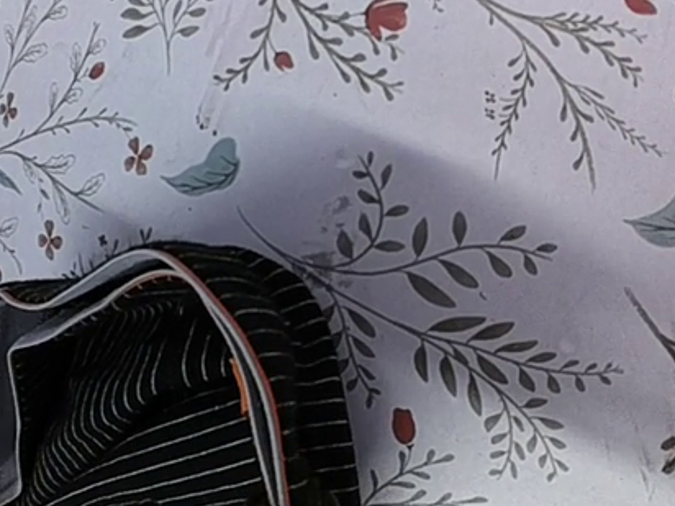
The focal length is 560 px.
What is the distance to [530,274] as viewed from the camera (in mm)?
121

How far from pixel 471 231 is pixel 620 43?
0.06 m

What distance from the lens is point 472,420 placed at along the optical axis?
128 mm

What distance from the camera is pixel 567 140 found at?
0.12 m

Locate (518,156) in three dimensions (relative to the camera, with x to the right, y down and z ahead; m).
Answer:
(0.041, -0.021, 0.120)

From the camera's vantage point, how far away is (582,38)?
0.11m

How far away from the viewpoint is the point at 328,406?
13.2 cm

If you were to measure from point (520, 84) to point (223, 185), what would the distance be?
0.08m

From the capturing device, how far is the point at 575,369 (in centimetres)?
11.8

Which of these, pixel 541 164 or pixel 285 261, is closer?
pixel 541 164

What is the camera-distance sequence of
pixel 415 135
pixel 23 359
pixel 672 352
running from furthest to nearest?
pixel 23 359
pixel 415 135
pixel 672 352

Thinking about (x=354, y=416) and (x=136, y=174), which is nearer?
(x=354, y=416)

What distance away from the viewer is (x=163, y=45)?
16.0 centimetres

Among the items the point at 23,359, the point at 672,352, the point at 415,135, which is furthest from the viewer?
the point at 23,359

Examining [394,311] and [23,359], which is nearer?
[394,311]

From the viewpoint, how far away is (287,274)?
14.5 centimetres

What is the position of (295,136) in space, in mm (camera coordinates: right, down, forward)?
(-11, -30, 143)

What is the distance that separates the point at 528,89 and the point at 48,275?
173 millimetres

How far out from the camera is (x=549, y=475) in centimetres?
12.1

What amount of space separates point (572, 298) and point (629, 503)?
0.05 m

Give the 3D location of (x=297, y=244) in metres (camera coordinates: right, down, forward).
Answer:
(-0.010, -0.002, 0.145)

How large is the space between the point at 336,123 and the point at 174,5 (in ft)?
0.23

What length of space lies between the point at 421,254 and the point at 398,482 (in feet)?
0.19
